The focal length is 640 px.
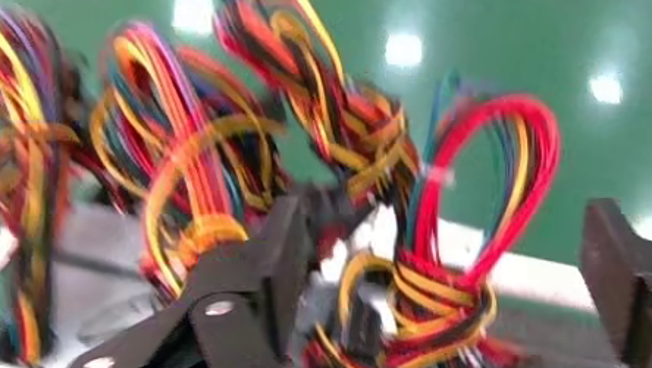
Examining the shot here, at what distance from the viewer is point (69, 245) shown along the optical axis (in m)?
0.296

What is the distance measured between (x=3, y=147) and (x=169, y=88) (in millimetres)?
95

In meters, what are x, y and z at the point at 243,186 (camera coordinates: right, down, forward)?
(-0.033, 0.001, 0.267)

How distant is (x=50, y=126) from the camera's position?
282 mm

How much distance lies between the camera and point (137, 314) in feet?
0.890

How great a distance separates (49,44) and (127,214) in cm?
8.2

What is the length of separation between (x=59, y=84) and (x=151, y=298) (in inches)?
4.06

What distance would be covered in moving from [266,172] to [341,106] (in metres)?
0.065

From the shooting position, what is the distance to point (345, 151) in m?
0.242

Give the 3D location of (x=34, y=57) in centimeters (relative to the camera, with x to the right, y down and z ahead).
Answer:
(-12.3, -5.4, 29.1)

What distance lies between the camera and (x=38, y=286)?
10.40 inches

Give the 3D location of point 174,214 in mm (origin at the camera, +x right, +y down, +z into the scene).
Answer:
(-53, 11, 237)

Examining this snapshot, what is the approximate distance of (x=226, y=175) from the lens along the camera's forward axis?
0.248 metres

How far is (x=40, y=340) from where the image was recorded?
0.843 ft

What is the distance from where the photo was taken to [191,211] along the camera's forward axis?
23.5cm

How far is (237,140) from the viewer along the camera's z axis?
0.867ft

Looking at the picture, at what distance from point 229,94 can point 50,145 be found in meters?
0.085
